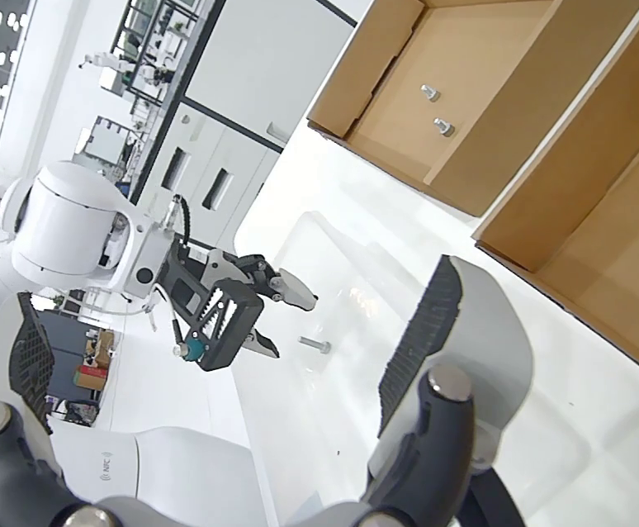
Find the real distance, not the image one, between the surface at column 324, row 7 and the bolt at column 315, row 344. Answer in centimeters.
90
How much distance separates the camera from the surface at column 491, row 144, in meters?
0.35
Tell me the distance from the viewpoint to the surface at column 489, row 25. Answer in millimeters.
459
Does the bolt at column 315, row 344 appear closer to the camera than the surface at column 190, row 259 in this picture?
no
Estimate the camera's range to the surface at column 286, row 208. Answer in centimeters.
72
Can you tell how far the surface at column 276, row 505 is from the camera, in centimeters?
31
